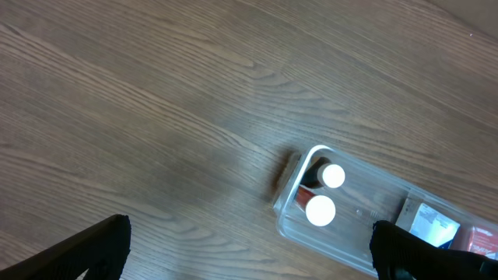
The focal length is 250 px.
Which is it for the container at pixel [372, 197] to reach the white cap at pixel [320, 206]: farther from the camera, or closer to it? closer
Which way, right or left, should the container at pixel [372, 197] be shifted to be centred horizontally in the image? left
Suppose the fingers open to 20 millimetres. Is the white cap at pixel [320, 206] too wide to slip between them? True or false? true
